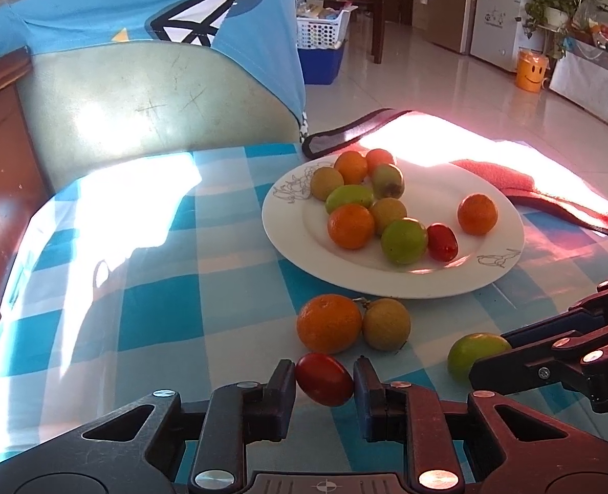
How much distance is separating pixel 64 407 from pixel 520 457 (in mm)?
220

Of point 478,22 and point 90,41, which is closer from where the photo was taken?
point 90,41

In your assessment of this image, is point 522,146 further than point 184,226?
Yes

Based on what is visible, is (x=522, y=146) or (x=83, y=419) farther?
(x=522, y=146)

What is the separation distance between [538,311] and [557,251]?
0.275 ft

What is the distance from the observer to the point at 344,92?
1.631 meters

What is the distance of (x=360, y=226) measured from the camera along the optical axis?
0.829ft

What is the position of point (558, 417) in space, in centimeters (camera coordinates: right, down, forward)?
(13.5, 8.9, 15.6)

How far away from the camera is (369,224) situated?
10.05 inches

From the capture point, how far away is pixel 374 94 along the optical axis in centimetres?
161.8

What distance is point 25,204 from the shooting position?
31.5 cm

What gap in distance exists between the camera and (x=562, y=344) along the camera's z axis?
11.4 centimetres

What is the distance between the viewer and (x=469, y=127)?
1.380m

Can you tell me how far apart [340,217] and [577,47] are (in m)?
2.503

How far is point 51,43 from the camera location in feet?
0.957

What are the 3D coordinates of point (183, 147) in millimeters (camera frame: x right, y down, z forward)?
(-136, -114, 407)

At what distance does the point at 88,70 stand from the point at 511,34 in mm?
2742
